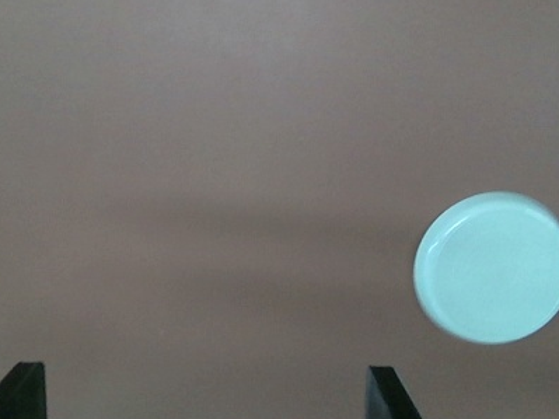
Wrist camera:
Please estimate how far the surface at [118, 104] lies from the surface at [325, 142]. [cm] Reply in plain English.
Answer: Straight line: 23.6 centimeters.
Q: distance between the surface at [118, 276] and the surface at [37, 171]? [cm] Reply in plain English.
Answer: approx 15.4 centimeters
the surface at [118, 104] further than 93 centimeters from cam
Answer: no
